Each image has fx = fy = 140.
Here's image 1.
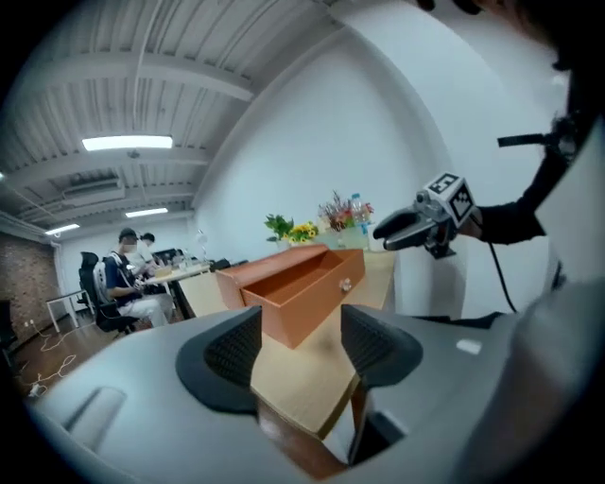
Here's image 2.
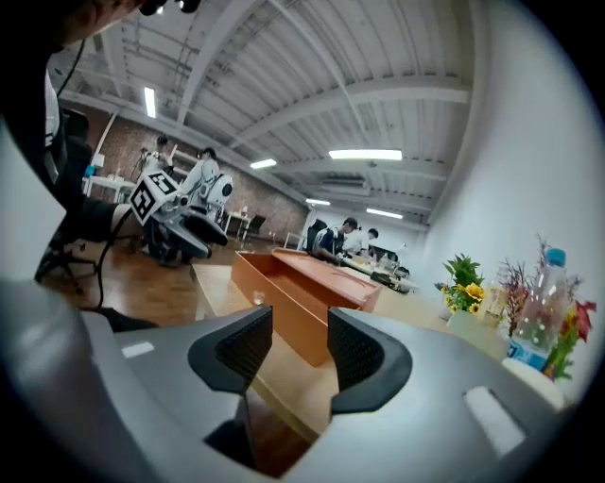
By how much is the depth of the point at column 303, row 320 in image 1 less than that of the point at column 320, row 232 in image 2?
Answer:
219 centimeters
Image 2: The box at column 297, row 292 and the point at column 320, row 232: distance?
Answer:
approx. 208 centimeters
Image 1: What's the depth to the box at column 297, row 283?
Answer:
approx. 33 centimeters
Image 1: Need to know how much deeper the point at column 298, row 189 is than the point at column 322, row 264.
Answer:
approx. 97 centimeters
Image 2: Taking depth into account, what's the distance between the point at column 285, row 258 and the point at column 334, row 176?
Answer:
approx. 476 centimeters
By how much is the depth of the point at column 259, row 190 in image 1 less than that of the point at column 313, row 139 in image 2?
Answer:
116 centimeters
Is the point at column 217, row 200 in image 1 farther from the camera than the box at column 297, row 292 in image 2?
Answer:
yep
